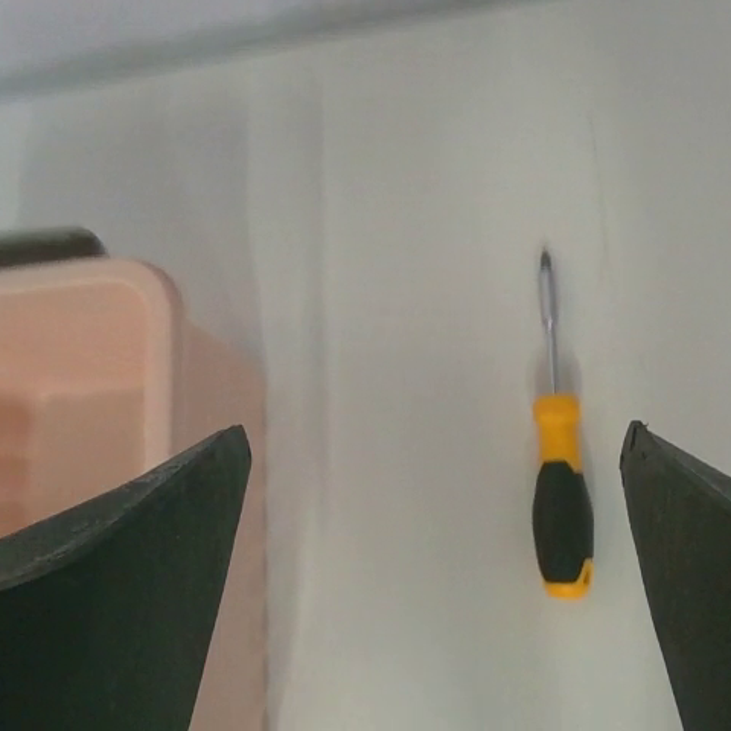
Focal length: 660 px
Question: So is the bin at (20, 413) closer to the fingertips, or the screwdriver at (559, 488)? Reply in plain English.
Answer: It would be the screwdriver.

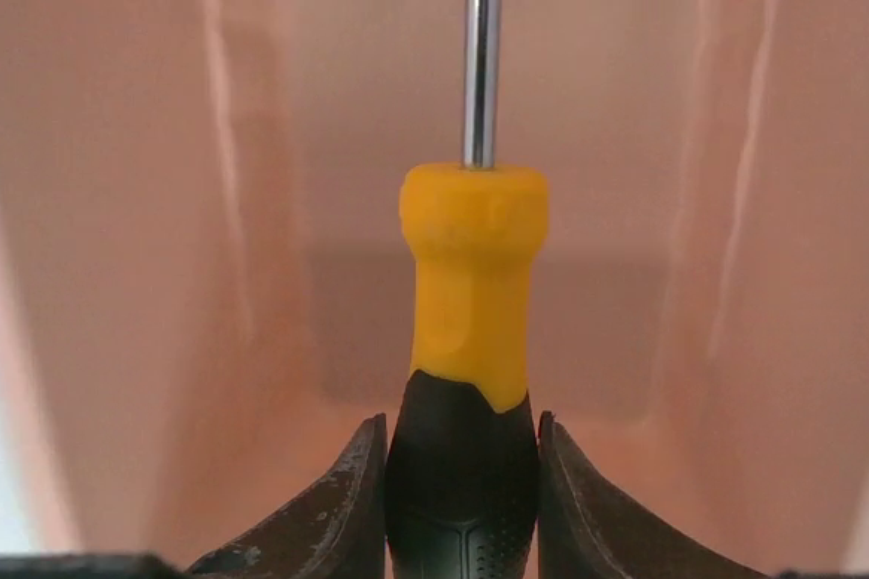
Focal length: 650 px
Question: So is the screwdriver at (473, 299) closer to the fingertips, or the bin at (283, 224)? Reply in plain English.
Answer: It would be the screwdriver.

